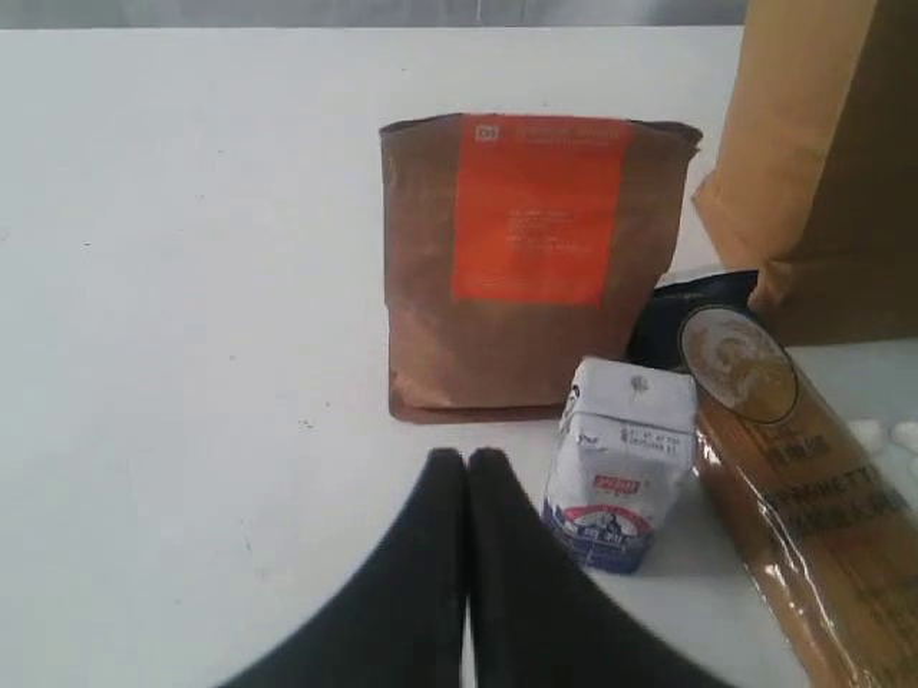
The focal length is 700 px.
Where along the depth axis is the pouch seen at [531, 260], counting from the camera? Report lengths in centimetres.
29.7 centimetres
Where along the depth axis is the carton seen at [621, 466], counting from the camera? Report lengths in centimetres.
25.5 centimetres
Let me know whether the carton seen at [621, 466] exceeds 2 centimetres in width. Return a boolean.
true
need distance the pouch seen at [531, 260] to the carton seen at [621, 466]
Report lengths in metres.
0.092 metres
